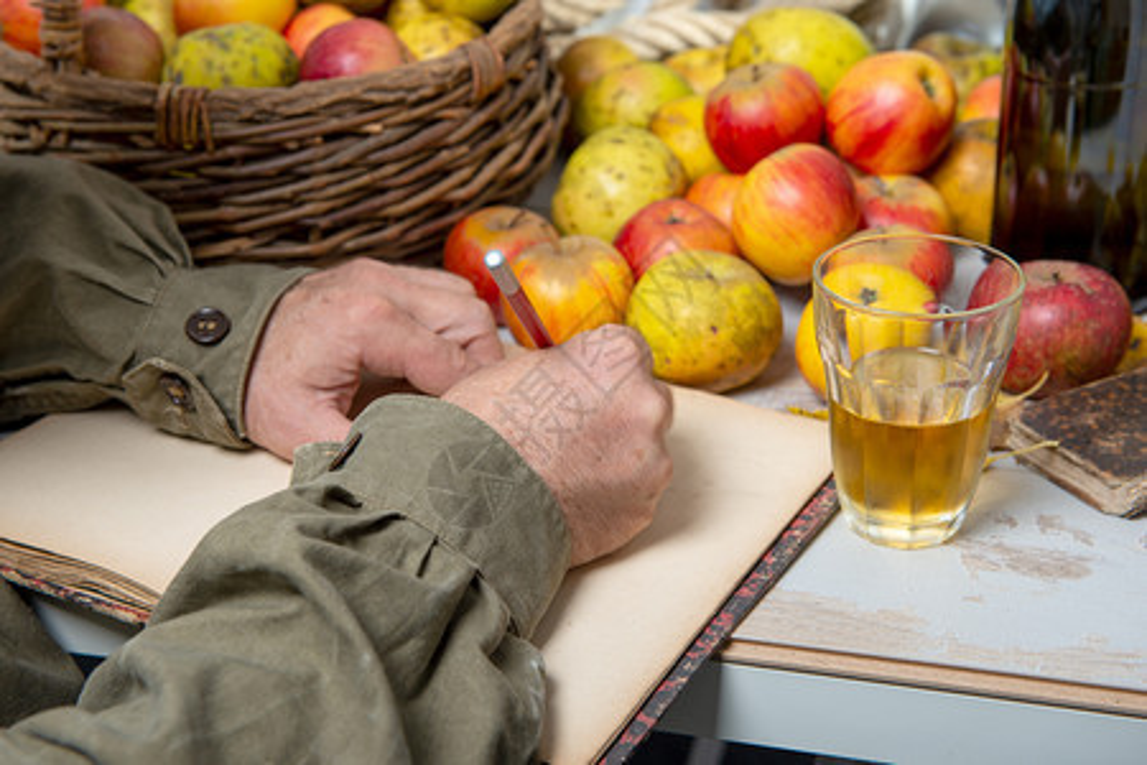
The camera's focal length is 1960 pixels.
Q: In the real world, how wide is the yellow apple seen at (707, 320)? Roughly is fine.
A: 63 mm
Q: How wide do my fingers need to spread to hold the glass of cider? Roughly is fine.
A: 63 mm
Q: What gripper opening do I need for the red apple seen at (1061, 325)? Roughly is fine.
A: 65 mm
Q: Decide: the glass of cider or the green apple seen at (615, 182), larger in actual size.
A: the glass of cider
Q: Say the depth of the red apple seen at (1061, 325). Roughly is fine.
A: 781 mm
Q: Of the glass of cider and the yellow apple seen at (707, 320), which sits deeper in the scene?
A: the yellow apple
